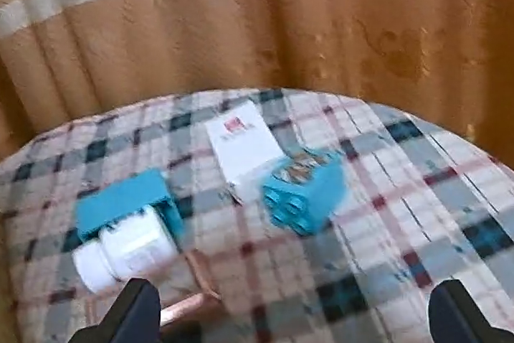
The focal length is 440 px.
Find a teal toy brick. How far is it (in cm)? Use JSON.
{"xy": [305, 189], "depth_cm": 23.7}
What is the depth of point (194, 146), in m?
0.345
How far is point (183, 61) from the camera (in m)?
0.453
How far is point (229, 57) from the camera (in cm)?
43.7
